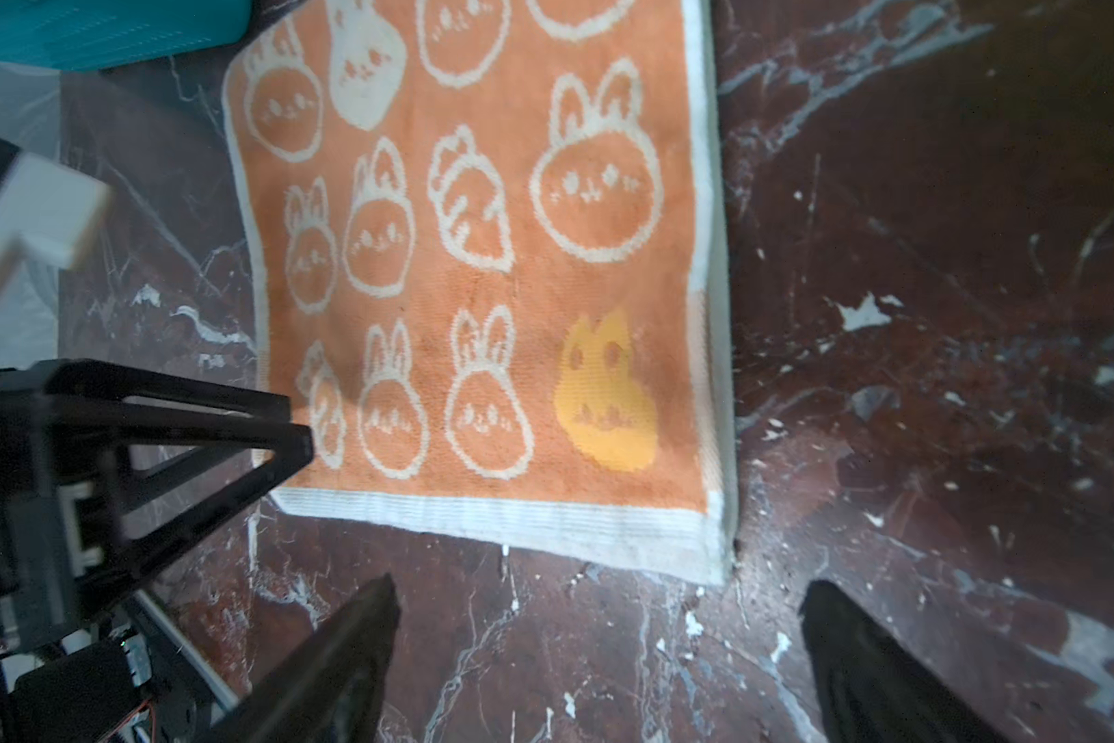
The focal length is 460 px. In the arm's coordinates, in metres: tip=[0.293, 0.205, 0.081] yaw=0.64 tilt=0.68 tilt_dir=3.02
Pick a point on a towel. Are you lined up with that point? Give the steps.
Towel: pixel (470, 111)
Going straight down, the gripper lands at: (679, 506)
Gap right in the picture ≈ -0.089 m
Gap up in the picture ≈ 0.133 m
Picture right, in the arm's axes = (cos(yaw), sin(yaw)) = (cos(0.64), sin(0.64)) = (0.802, 0.597)
Picture up, in the arm's axes = (-sin(yaw), cos(yaw)) = (-0.597, 0.802)
Move = gap right × picture right + gap up × picture up = -0.089 × (0.802, 0.597) + 0.133 × (-0.597, 0.802) = (-0.151, 0.054) m
Target = tip + move = (0.293, 0.205) + (-0.151, 0.054) = (0.142, 0.259) m
Length of the move = √((-0.151)² + 0.054²) = 0.160 m
Lined up (within 0.02 m)? 0.160 ≥ 0.02, so no
